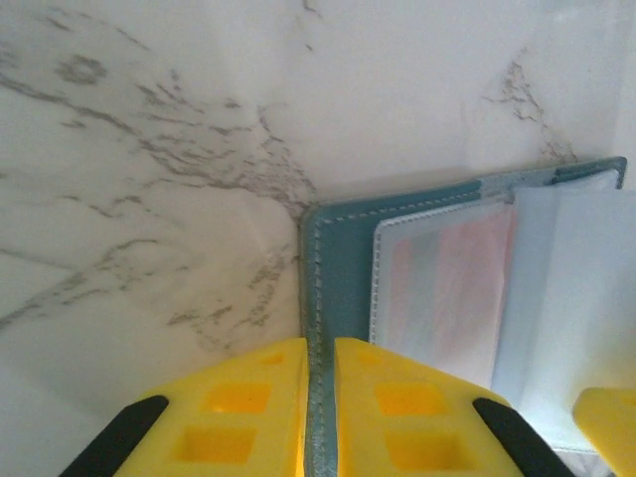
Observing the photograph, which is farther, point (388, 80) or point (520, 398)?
point (520, 398)

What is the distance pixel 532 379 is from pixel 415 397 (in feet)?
0.296

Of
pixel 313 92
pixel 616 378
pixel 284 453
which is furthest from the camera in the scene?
pixel 616 378

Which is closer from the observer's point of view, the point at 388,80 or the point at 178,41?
the point at 178,41

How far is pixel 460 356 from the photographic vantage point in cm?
12.6

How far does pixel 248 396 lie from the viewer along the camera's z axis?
71 mm

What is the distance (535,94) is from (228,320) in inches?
4.57

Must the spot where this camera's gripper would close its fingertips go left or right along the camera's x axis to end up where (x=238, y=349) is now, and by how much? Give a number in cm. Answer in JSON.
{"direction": "left", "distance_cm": 1.8}

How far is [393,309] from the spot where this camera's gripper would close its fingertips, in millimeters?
23

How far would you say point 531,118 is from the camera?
125 mm

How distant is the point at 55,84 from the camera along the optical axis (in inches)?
2.12

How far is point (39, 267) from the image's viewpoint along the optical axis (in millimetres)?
58

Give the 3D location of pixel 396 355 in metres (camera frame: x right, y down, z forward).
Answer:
(0.016, 0.024, 0.079)

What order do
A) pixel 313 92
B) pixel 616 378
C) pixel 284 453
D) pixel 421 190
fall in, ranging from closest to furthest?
pixel 284 453 < pixel 313 92 < pixel 421 190 < pixel 616 378

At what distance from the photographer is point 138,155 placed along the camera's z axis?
62 mm

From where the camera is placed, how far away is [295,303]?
89 millimetres

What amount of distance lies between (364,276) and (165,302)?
4.6cm

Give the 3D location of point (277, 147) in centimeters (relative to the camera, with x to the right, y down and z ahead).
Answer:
(-0.8, -1.7, 7.6)

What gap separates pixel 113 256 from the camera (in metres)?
0.064

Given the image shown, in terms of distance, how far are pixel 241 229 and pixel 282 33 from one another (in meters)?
0.037

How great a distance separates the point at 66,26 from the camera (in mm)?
53

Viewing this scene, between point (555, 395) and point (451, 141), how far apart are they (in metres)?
0.097

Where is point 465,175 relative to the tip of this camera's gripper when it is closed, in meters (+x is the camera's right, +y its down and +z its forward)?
(0.042, -0.048, 0.017)

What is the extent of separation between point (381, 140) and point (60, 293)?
2.77 inches

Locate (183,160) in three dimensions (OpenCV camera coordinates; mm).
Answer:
(-23, -13, 66)

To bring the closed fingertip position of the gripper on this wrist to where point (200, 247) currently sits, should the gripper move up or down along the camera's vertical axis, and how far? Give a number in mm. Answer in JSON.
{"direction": "up", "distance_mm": 28}
